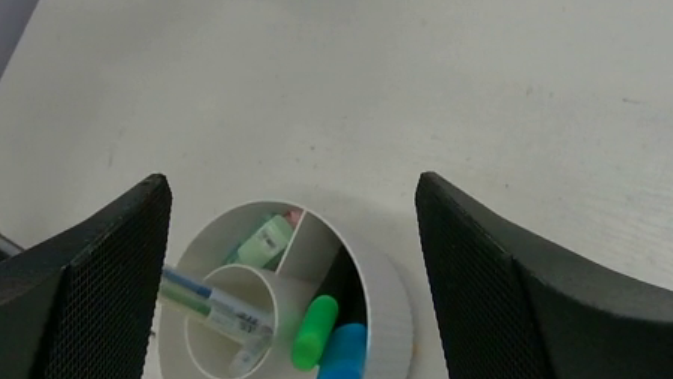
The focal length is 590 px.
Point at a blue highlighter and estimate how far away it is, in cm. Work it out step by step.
Pixel: (343, 358)
Edges: (332, 334), (367, 342)
Apparent size = sqrt((367 - 332)**2 + (342 - 334)**2) = 36 px
Physical size ~ 1.9 cm
Depth = focal length * physical size / apparent size = 590 * 1.9 / 36 = 31.1 cm
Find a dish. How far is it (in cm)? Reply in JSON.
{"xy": [395, 292], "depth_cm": 35.8}
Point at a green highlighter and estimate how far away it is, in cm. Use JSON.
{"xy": [317, 331], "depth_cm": 29.9}
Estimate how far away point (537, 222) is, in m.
0.375
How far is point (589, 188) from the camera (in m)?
0.367
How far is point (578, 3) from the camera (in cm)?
41.4
